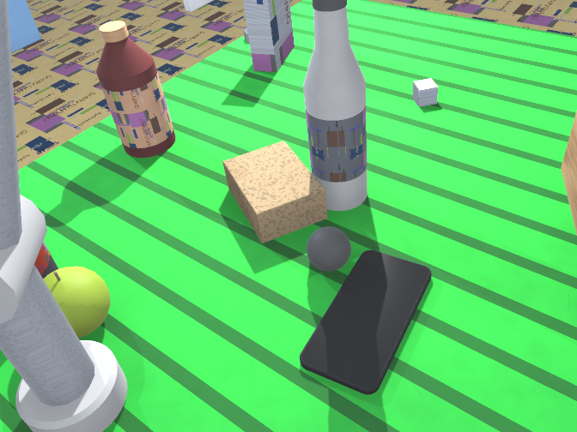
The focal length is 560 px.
Need to know if the surface at (123, 60) is further from the camera than the phone at (367, 321). Return a boolean.

True

For this image, determine the depth of the bottle at (336, 110). Give it in millimeters.

It's roughly 520 mm from the lens.

Estimate the distance that separates the ball at (328, 249) and the surface at (322, 66). Give it in millimeters.

My estimate is 167 mm.

Let me know the depth of the ball at (328, 249). Give it in millimeters.

About 511 mm from the camera.

Give me the difference in range between the surface at (100, 96) and the surface at (285, 171), the first being farther. Give it in millimeters.

1904 mm farther.

